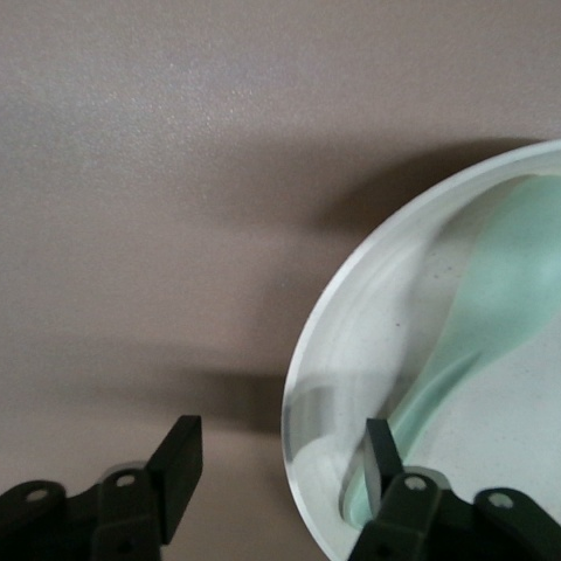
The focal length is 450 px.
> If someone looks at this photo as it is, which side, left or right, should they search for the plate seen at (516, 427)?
Right
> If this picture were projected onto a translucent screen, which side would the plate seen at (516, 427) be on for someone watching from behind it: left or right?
Left
